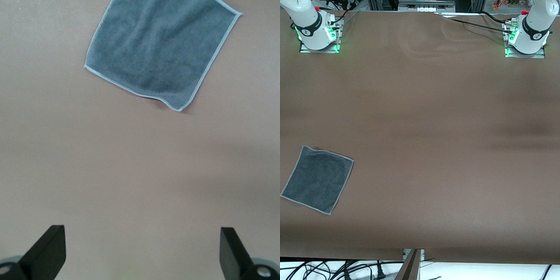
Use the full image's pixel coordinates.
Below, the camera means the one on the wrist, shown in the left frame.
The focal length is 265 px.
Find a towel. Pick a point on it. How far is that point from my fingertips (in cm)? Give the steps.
Where the fingertips would meet: at (144, 231), depth ≈ 16.4 cm
Towel: at (162, 52), depth ≈ 52.2 cm
Forward = object depth - fingertip depth = 52.2 - 16.4 = 35.8 cm
Right of the fingertips ≈ 1.1 cm
Down from the fingertips ≈ -22.5 cm
Straight-line distance = sqrt(forward^2 + right^2 + down^2) = sqrt(35.8^2 + 1.1^2 + (-22.5)^2) = 42.3 cm
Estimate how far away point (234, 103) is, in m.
0.545
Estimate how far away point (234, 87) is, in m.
0.537
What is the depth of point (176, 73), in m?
0.532
